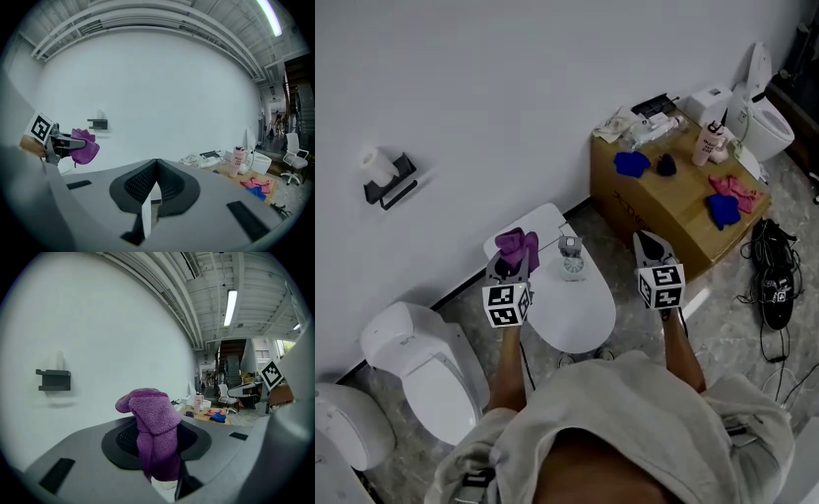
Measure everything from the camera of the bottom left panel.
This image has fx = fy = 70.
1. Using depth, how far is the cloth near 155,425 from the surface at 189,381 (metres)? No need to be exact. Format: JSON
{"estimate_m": 2.21}
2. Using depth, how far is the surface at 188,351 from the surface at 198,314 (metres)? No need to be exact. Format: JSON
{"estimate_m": 1.17}
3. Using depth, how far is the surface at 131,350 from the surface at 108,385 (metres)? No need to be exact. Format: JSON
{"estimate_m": 0.32}
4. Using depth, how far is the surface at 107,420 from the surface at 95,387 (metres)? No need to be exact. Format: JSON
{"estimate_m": 0.22}
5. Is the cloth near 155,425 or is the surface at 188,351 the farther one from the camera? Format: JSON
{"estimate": "surface at 188,351"}
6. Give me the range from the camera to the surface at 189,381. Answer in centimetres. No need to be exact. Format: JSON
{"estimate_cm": 206}
